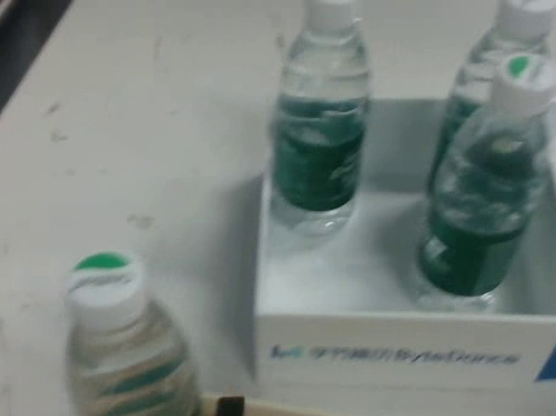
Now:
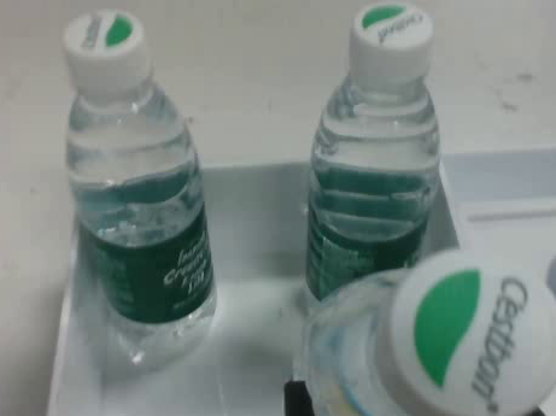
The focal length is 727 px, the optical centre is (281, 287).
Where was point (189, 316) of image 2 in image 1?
[338, 210]
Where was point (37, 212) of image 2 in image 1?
[213, 132]
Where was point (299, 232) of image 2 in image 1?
[421, 158]
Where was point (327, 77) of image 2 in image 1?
[441, 44]
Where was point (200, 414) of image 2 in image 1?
[341, 281]
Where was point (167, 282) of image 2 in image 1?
[333, 177]
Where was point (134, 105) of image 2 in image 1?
[341, 41]
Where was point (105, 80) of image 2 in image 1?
[329, 21]
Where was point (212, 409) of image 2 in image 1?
[350, 279]
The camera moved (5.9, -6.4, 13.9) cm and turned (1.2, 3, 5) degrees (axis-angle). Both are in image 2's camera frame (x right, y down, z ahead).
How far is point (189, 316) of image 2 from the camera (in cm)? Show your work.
Same point in image 1: (338, 210)
Lens distortion: small
With the camera's turn undone = (338, 210) rotated by (-1.2, -3, -5) degrees = (294, 223)
Shift in x = 294 − 189 = 105 px
Pixels from centre = 294 − 281 = 13 px
Depth = (focal length × move right − pixels from centre × move ahead) / shift = (727 × 5.9 − 13 × 13.9) / 105 = (4289.3 − 180.7) / 105 = 4108.6 / 105 = 39.1 cm
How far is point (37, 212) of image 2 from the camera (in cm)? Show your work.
Same point in image 1: (213, 132)
Lens distortion: small
With the camera's turn undone = (213, 132) rotated by (-1.2, -3, -5) degrees = (162, 155)
Shift in x = 162 − 37 = 125 px
Pixels from centre = 162 − 281 = -119 px
Depth = (focal length × move right − pixels from centre × move ahead) / shift = (727 × 5.9 − (-119) × 13.9) / 125 = (4289.3 − (-1654.1)) / 125 = 5943.4 / 125 = 47.5 cm
